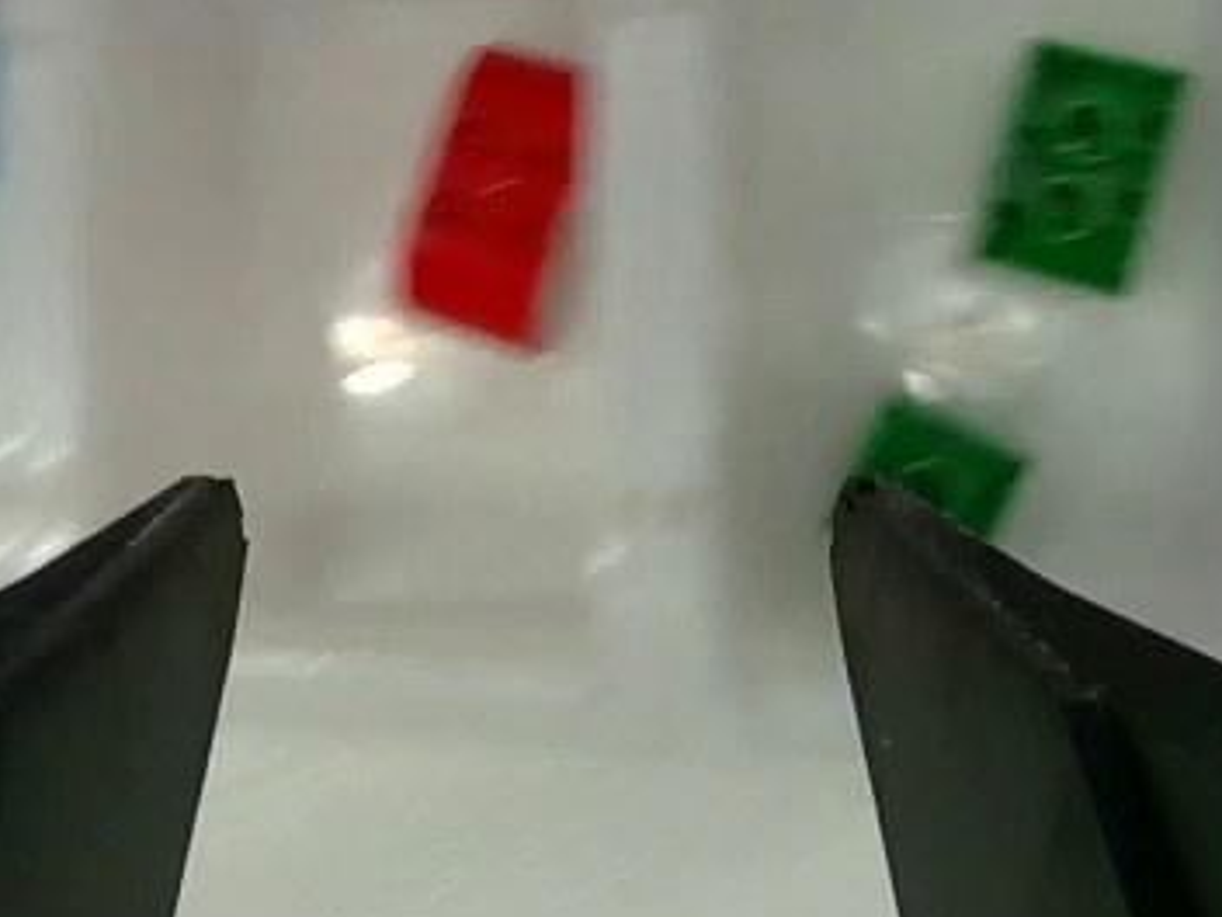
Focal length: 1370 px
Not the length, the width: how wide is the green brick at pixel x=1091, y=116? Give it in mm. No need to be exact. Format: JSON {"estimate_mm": 32}
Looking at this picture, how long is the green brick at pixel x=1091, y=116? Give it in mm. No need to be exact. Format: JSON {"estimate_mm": 48}
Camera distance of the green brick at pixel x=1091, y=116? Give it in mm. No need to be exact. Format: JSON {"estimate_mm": 290}
